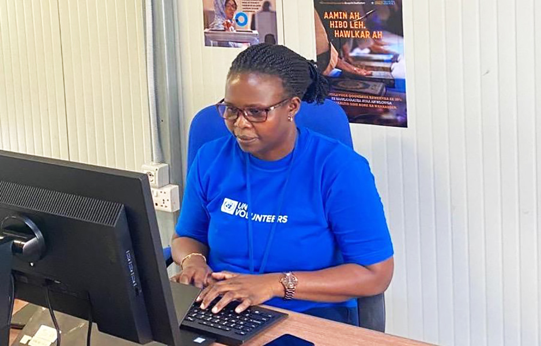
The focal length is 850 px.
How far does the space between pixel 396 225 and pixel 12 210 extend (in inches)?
54.7

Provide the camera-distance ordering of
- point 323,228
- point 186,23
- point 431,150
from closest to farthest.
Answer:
point 323,228, point 431,150, point 186,23

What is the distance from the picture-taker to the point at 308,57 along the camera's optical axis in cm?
255

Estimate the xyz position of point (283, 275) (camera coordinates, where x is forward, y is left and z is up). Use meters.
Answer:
(1.84, -0.03, -0.22)

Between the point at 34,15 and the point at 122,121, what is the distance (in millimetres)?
546

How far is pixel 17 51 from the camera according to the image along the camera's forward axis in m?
3.27

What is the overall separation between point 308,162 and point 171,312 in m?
0.72

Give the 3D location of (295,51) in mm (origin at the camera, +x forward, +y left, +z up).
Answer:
(2582, -77, 369)

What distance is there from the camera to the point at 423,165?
7.87ft

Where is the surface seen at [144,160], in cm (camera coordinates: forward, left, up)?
(304, 45, 4)

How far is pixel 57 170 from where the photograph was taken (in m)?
1.30

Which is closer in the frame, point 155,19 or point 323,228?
point 323,228

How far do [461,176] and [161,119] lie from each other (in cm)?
108

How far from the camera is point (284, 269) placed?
199 cm

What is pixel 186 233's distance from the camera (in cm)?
216

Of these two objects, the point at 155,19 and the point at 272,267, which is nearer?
the point at 272,267

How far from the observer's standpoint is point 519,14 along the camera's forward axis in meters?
2.13

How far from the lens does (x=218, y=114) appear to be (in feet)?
7.23

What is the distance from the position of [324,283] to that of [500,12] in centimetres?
85

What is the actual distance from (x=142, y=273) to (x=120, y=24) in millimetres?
1817

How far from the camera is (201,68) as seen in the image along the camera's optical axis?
282 centimetres

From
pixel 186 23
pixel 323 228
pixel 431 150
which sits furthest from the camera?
pixel 186 23
